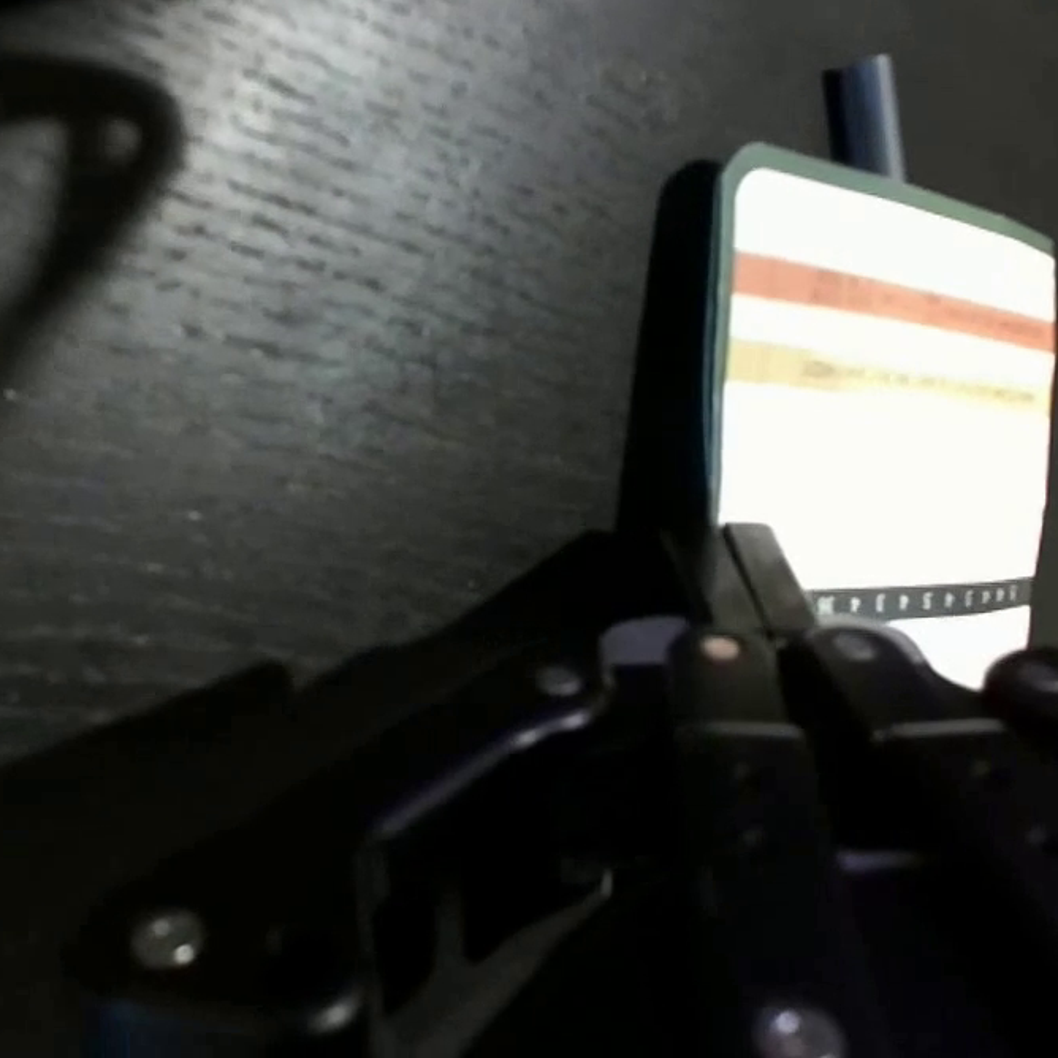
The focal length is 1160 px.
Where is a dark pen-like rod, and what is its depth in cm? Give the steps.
Pixel: (873, 117)
Opposite edges: (855, 60), (868, 171)
Size in the image = sqrt((868 - 855)^2 + (171 - 60)^2) = 112 px
Physical size ≈ 1.8 cm
Depth = focal length * physical size / size in the image = 1160 * 1.8 / 112 = 18.6 cm
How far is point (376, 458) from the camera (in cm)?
15.3
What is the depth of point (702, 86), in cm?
17.7
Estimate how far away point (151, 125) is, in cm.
13.2
